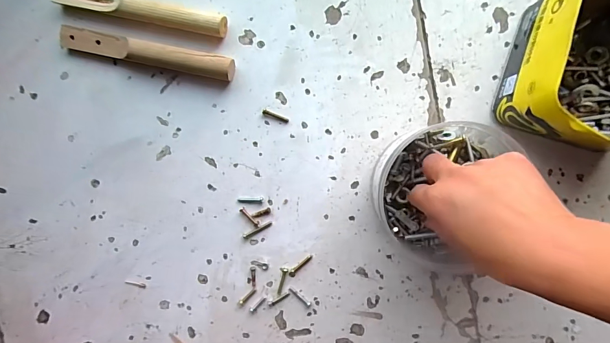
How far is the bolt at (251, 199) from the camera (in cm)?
36.5
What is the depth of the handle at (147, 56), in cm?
35.3
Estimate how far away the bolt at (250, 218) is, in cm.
36.6
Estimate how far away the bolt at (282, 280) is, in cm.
36.9
